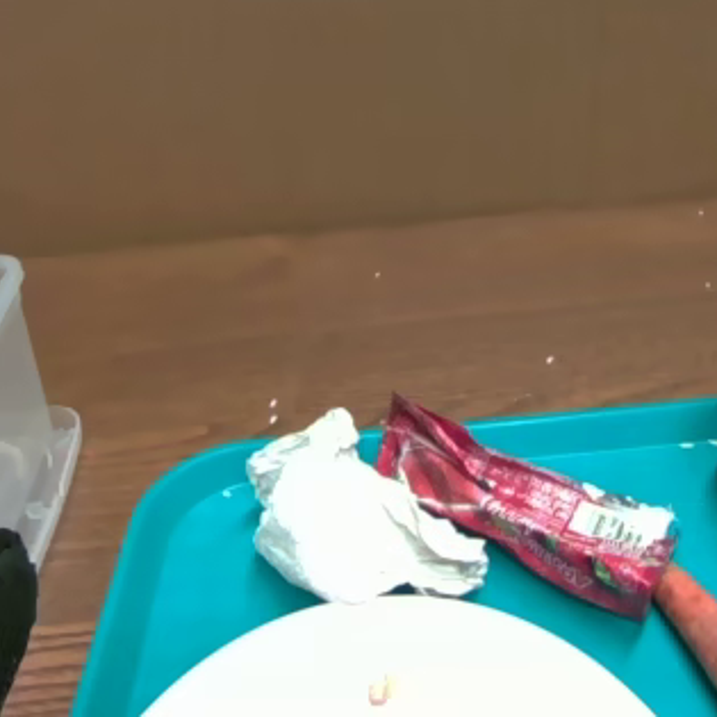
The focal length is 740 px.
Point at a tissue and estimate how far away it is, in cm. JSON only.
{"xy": [349, 538], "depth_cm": 28.1}
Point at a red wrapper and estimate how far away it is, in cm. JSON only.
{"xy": [586, 536], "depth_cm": 29.7}
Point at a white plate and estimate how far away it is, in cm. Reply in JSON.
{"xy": [470, 661], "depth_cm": 24.7}
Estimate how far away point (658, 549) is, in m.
0.290
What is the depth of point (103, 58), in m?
0.541
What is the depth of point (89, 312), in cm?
51.9
